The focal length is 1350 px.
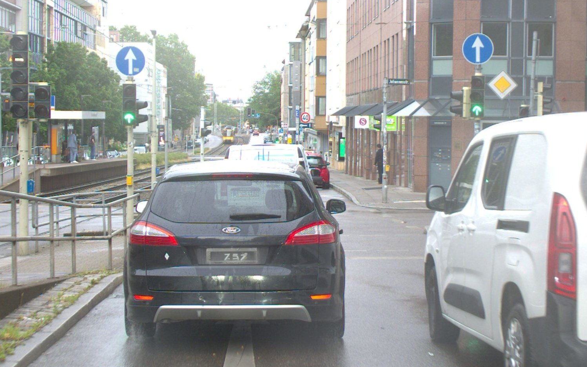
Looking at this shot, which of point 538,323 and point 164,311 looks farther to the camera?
point 164,311

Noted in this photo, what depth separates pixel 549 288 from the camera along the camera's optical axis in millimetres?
7521

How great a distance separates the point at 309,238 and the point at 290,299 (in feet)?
1.55

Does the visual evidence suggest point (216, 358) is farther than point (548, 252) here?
Yes

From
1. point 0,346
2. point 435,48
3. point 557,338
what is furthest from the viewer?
point 435,48

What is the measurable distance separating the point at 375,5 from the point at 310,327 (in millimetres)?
62500

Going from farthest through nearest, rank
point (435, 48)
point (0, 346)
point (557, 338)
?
point (435, 48) → point (0, 346) → point (557, 338)

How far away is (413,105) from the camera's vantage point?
154ft

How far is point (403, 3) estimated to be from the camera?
55.3 m

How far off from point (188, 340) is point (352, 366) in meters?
1.24

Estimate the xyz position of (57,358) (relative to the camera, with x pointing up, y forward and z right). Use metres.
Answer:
(-1.31, 10.12, -1.78)

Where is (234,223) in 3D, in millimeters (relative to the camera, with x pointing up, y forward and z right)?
(-293, 9967, -434)

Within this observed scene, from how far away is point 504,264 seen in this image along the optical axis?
8.78m

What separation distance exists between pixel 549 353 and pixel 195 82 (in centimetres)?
1934

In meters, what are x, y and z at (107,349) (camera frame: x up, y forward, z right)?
(-1.25, 10.23, -1.42)

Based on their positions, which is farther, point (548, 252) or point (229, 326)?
point (229, 326)

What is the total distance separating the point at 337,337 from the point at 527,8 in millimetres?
36847

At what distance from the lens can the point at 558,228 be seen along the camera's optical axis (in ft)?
24.9

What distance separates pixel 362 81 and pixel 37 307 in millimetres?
67320

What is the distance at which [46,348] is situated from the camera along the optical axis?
10123 millimetres

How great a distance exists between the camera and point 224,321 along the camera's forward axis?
9.93 meters

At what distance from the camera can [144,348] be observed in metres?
10.4

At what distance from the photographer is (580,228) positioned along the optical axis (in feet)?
24.6
